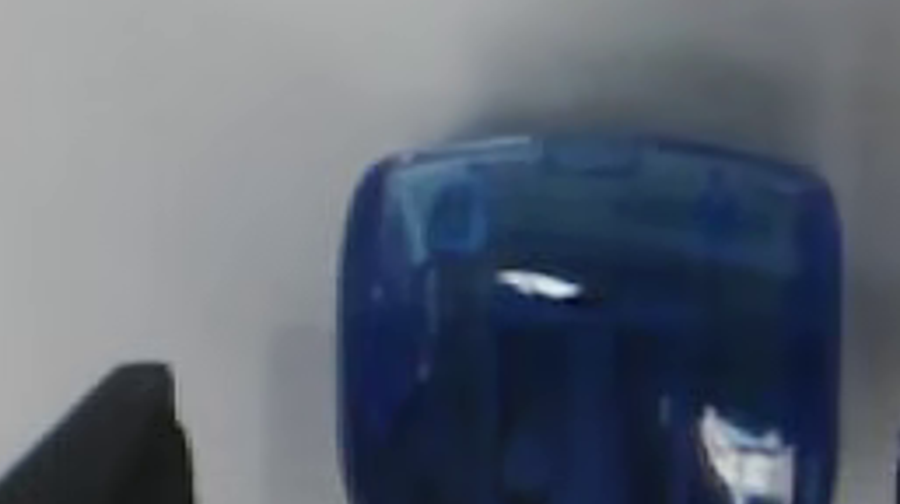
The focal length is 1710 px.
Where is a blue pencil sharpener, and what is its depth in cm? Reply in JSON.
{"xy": [590, 323], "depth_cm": 12.2}
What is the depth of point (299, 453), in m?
0.14
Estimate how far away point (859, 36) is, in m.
0.13
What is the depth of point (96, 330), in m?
0.14
